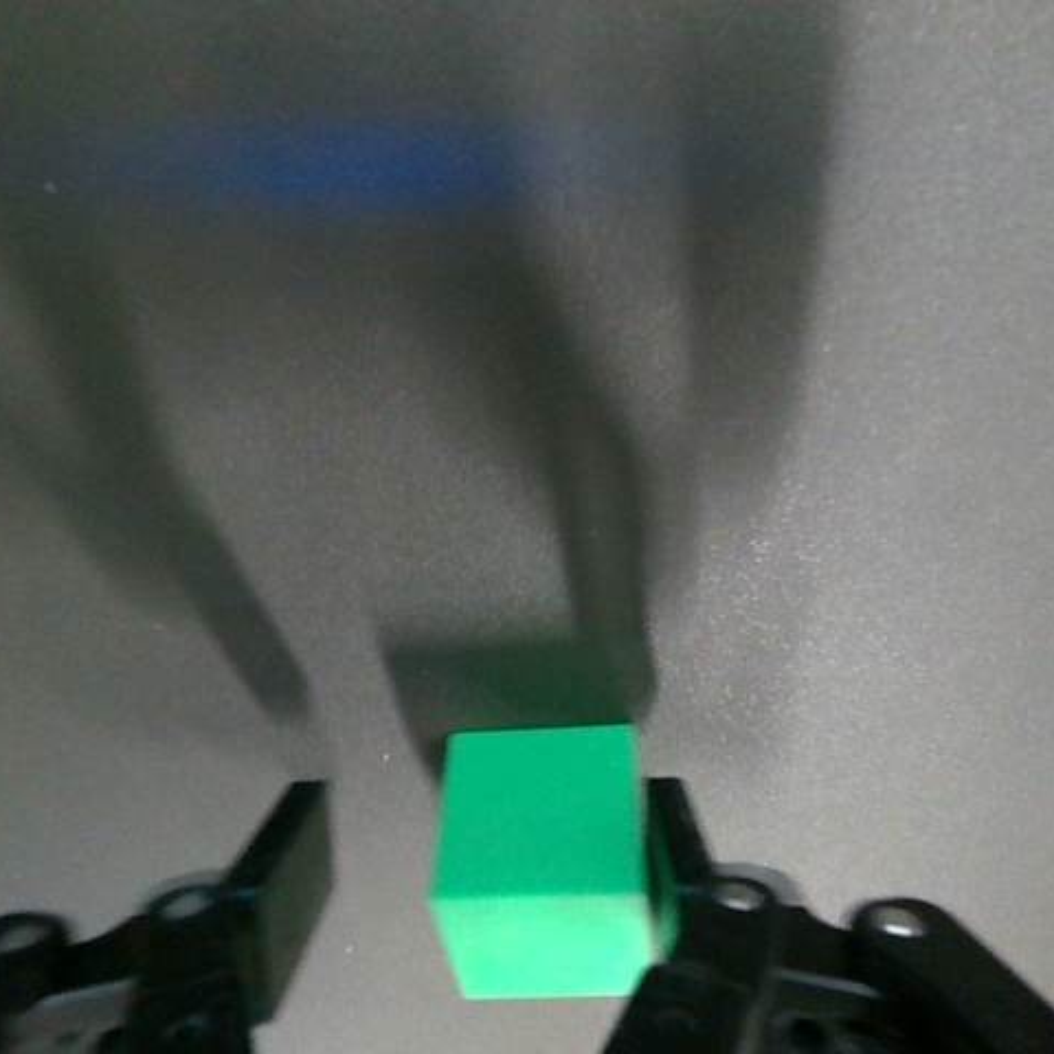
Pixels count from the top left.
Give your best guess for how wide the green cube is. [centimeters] Somewhere near 3.4 cm.
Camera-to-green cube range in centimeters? It's about 13.5 cm away.
